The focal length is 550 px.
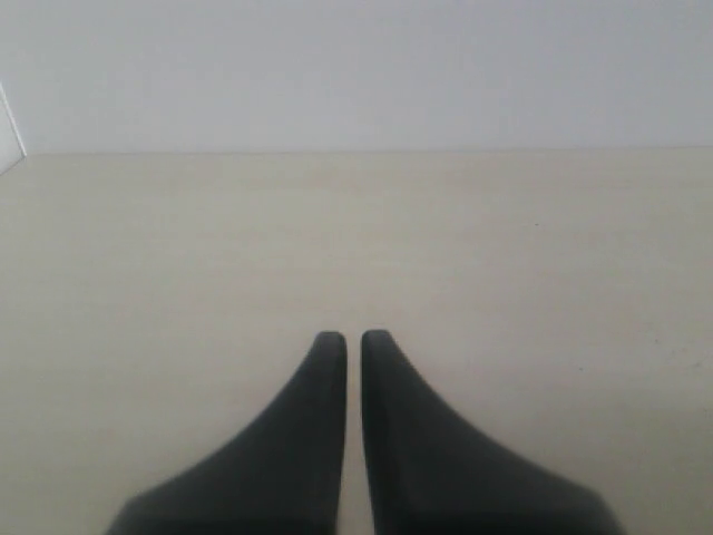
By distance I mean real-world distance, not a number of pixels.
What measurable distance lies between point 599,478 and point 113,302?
1.198ft

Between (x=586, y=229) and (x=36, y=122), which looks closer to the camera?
(x=586, y=229)

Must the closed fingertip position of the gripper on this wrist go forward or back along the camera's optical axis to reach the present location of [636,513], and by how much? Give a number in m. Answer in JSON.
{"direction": "forward", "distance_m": 0.163}

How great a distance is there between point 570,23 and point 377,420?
1.993 feet

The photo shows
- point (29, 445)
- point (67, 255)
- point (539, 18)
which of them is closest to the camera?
point (29, 445)

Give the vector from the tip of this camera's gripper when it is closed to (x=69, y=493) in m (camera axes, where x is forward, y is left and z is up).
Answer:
(0.182, 0.157, -0.104)

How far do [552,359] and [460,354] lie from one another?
0.061 metres

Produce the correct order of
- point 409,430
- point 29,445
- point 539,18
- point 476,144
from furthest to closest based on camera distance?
point 476,144 → point 539,18 → point 29,445 → point 409,430

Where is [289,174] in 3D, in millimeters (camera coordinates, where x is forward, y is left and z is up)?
(636, 76, 79)

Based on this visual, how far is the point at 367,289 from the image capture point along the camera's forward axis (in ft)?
1.465

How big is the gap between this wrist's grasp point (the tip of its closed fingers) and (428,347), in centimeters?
27.5

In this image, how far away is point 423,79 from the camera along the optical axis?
627 mm

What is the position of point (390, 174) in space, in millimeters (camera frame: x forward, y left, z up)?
(628, -41, 78)

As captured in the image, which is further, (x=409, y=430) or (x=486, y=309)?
(x=486, y=309)

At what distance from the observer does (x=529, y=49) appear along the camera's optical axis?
0.604m

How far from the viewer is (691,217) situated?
1.725 feet

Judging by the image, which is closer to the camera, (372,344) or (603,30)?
(372,344)

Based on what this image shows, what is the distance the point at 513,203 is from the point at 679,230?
0.148 metres

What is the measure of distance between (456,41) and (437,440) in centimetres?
59.2

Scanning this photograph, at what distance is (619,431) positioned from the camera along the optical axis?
1.064ft

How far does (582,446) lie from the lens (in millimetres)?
316

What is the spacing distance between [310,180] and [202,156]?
15.8 cm

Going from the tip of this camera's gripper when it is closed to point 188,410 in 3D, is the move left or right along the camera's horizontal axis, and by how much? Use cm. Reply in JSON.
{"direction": "left", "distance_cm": 10.6}

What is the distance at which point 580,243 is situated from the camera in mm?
494

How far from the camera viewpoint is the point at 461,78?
0.624m

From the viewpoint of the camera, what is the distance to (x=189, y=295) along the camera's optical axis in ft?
1.466

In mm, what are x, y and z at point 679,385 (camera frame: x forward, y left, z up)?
(352, -206, -90)
